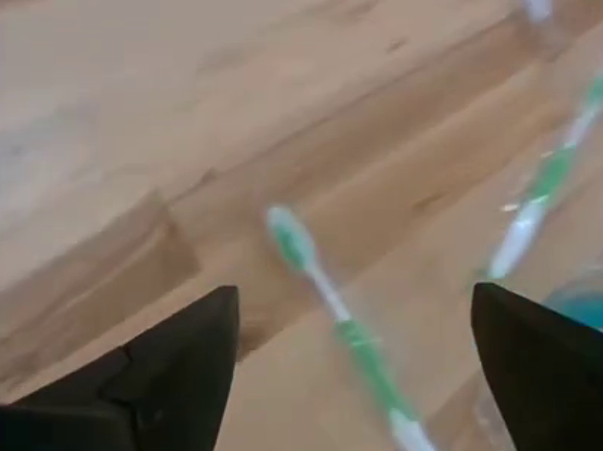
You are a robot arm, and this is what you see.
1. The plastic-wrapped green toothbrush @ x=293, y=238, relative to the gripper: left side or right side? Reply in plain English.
The lateral correction needed for the plastic-wrapped green toothbrush @ x=293, y=238 is to the left.
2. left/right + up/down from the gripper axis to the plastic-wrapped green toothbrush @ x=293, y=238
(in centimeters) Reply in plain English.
The sideways and vertical offset from the gripper's axis to the plastic-wrapped green toothbrush @ x=293, y=238 is 2.2 cm to the left and 3.3 cm down.
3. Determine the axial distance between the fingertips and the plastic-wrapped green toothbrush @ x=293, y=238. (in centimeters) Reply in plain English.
Depth-wise, along the approach, the plastic-wrapped green toothbrush @ x=293, y=238 lies in front of the fingers by 11.8 cm.
